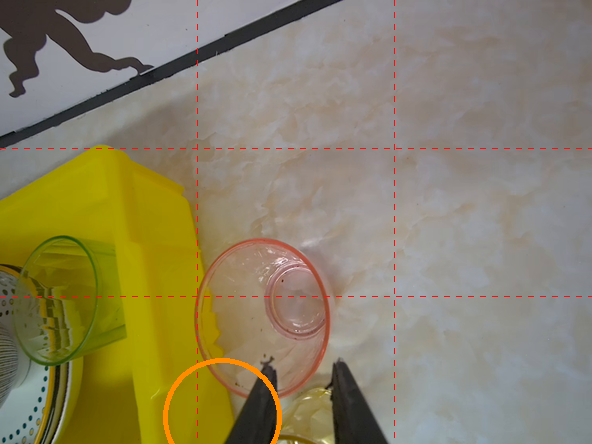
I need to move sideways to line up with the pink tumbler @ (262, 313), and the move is 34 millimetres to the left.
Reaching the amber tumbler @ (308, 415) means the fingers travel 7 millimetres to the right, 142 millimetres down and 69 millimetres forward.
